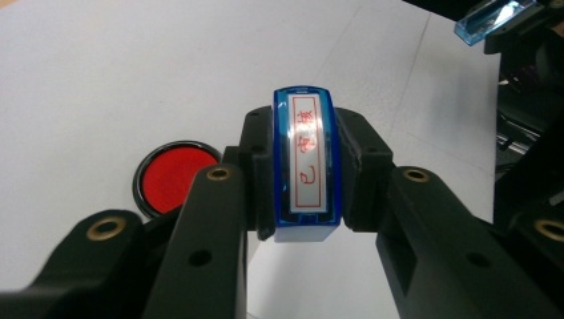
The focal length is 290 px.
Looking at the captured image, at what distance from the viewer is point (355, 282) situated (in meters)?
0.202

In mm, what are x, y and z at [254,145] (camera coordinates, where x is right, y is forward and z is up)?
(-8, 83, 4)

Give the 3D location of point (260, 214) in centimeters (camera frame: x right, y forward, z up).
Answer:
(-0.7, 8.6, -1.6)

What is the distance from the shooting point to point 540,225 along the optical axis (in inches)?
2.48

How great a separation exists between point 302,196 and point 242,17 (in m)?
0.308

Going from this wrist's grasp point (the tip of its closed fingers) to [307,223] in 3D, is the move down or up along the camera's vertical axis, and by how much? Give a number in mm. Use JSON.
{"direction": "down", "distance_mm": 24}

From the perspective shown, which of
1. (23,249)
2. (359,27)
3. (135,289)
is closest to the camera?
(135,289)

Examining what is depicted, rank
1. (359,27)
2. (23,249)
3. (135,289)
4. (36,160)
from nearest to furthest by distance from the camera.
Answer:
(135,289) < (23,249) < (36,160) < (359,27)

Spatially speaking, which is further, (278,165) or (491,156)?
(491,156)

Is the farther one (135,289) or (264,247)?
(264,247)

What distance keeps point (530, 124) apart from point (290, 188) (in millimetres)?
865

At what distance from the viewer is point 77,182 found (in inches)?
8.06

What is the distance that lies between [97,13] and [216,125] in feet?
0.615

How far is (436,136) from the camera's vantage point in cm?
29.0

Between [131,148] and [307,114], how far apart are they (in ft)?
0.619

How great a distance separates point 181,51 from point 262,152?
0.253 m

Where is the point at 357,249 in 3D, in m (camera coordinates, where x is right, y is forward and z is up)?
(0.056, 0.215, -0.067)

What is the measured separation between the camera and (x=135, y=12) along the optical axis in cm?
30.7

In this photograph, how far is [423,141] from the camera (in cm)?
28.3

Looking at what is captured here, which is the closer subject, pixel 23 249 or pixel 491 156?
pixel 23 249

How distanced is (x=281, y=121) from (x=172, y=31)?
0.274m

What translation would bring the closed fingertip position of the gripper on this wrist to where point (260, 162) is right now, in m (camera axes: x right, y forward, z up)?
(-0.011, -0.029, -0.006)

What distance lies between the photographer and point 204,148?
0.222 metres

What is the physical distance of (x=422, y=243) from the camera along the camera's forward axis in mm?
59

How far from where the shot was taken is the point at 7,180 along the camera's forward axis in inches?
7.77

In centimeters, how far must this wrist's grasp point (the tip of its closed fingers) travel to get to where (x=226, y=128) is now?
15.4

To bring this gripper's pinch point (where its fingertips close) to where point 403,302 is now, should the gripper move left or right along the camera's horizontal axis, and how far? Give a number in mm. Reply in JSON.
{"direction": "right", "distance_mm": 25}
